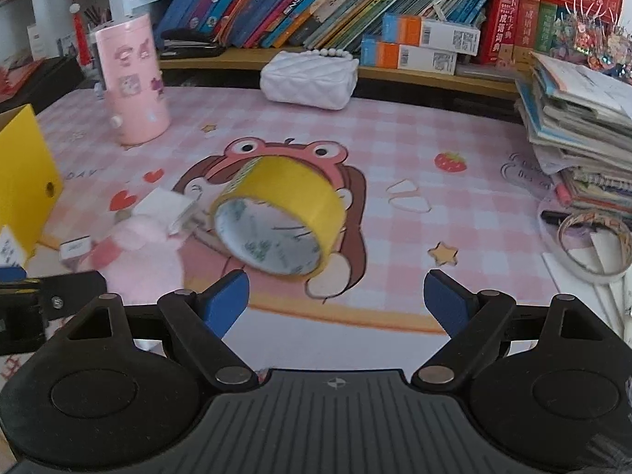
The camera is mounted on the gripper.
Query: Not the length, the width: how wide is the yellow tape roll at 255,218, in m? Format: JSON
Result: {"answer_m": 0.08}
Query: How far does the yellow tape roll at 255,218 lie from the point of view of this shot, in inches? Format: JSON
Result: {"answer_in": 11}
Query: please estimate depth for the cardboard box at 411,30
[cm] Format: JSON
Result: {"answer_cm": 45}
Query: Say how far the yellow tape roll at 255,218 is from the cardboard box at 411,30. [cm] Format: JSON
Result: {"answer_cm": 36}
